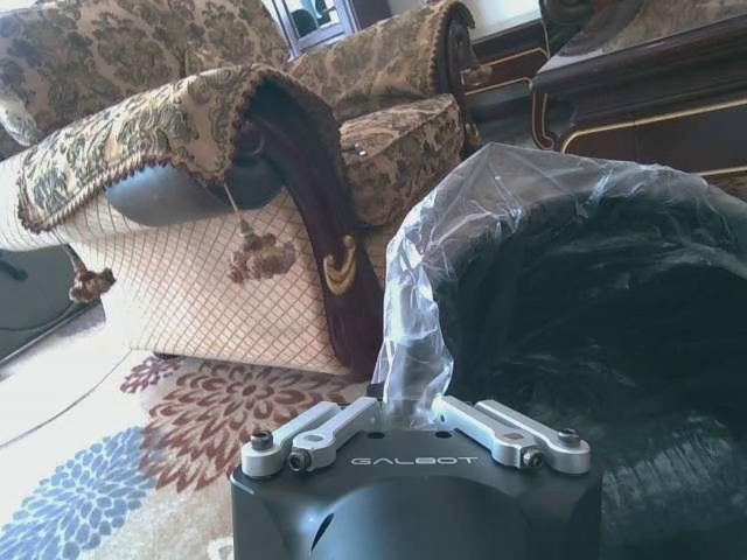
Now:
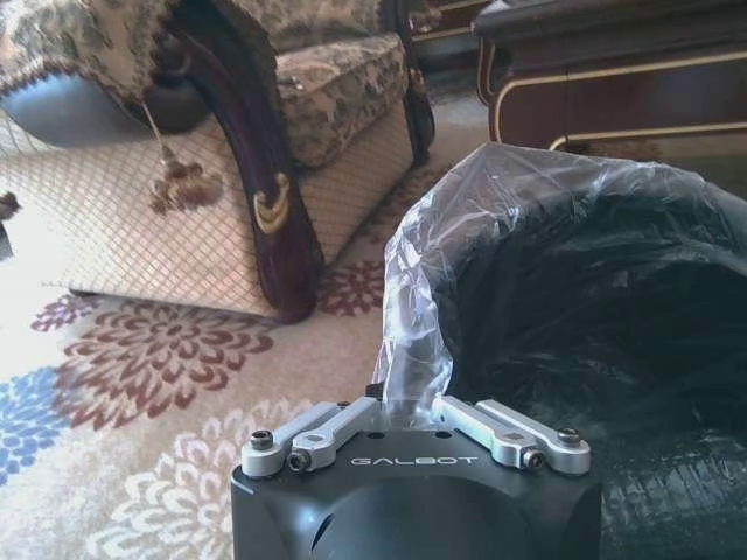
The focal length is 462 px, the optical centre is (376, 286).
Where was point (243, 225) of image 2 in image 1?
[313, 288]
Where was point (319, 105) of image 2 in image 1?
[381, 168]
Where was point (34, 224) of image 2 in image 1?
[125, 294]
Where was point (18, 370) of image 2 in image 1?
[109, 431]
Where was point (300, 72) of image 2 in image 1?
[361, 139]
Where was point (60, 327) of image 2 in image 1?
[145, 388]
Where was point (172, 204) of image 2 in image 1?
[249, 274]
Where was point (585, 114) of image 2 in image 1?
[656, 158]
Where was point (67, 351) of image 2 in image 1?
[151, 412]
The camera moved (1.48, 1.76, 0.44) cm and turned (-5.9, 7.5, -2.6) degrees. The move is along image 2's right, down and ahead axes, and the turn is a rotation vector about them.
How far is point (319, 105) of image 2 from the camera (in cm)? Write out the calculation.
In image 1: (381, 168)
Lens distortion: small
With the camera's turn undone = (381, 168) rotated by (5.9, -7.5, 2.6) degrees = (326, 114)
Parallax in y = 114 - 105 = 9 px, too small to triangulate
Depth ≈ 94.5 cm
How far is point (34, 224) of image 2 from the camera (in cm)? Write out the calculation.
In image 1: (125, 294)
Lens distortion: small
With the camera's turn undone = (125, 294) rotated by (5.9, -7.5, 2.6) degrees = (40, 231)
Parallax in y = 231 - 224 = 7 px, too small to triangulate
Depth ≈ 117.7 cm
